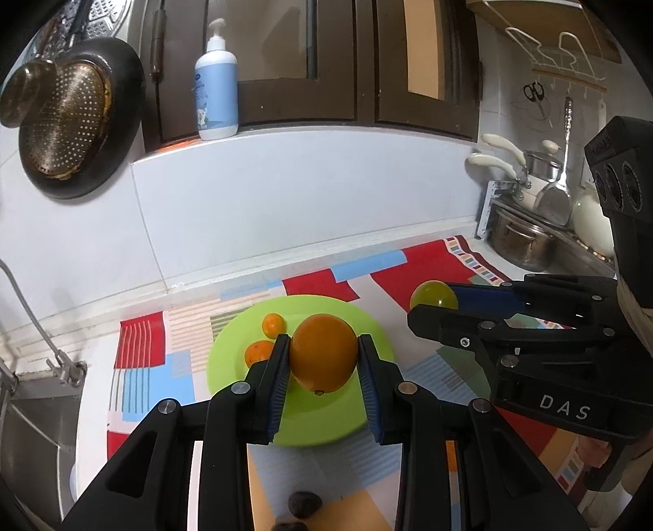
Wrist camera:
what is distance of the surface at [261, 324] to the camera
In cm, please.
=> Approximately 31 cm
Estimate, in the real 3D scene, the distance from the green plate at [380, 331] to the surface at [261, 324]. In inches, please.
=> Approximately 6 in
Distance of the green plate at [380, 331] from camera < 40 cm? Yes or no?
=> Yes
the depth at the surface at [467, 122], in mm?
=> Approximately 483 mm
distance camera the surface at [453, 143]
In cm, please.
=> Approximately 42 cm
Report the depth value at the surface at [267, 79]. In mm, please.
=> Approximately 301 mm
